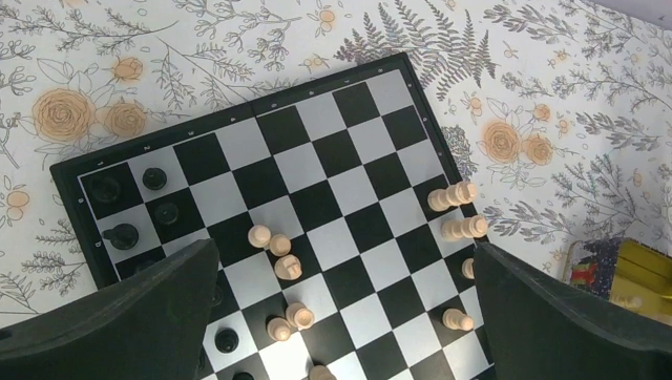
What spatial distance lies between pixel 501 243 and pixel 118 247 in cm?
30.7

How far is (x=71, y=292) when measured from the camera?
311 millimetres

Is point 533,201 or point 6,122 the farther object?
point 533,201

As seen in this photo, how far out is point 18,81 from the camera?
325 millimetres

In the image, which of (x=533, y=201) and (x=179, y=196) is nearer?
(x=179, y=196)

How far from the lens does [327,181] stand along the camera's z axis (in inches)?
13.77

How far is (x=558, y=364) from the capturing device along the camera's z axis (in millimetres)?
87

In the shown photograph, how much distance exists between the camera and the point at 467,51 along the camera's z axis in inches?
16.54

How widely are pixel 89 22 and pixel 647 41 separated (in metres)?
0.55

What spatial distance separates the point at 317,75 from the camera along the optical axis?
1.243 feet

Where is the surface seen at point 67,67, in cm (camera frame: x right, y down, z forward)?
(-19.4, -8.9, 33.4)

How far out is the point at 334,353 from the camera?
32.9 cm

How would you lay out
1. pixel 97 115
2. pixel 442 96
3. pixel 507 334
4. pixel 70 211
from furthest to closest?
pixel 442 96
pixel 97 115
pixel 70 211
pixel 507 334

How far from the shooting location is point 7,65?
12.79 inches

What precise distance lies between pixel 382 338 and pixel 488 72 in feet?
0.86

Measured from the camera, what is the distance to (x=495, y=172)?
0.41 meters

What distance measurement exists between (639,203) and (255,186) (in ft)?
1.25

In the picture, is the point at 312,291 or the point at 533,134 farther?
the point at 533,134

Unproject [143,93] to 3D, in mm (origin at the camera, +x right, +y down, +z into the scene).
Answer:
(-144, -72, 343)

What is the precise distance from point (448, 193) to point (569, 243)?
162 mm

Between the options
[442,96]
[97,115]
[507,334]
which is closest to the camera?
[507,334]

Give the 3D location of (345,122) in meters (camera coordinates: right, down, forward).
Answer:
(0.009, -0.054, 0.362)

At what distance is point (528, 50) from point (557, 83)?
43 millimetres
